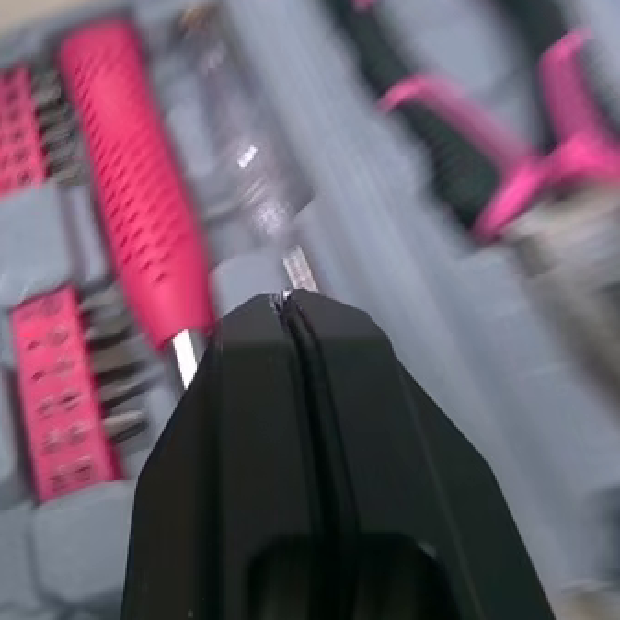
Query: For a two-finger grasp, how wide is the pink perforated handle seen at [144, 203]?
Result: 2.2 cm
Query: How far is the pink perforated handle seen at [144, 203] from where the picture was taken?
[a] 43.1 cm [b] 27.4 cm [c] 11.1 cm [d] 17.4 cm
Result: [d]
